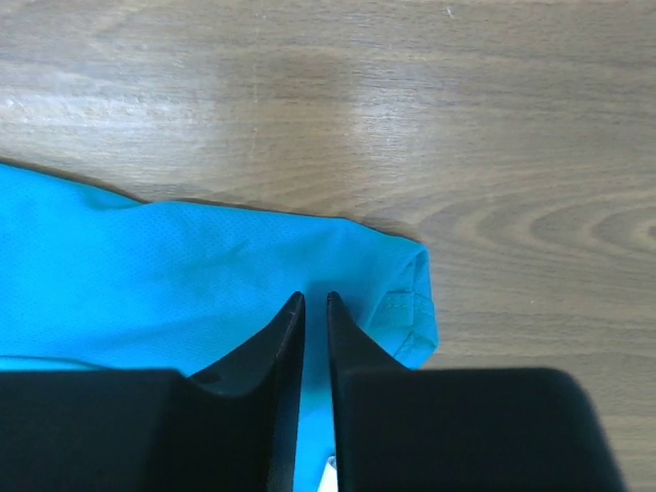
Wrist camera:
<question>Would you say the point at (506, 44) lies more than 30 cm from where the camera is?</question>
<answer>no</answer>
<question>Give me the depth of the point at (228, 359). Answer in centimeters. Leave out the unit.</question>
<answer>8.7</answer>
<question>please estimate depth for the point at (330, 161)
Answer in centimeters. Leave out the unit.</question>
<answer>14.9</answer>
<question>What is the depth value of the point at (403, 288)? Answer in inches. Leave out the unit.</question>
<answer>6.2</answer>
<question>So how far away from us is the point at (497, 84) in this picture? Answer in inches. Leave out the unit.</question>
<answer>5.6</answer>
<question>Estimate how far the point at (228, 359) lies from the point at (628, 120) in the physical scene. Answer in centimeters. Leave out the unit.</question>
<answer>16.4</answer>
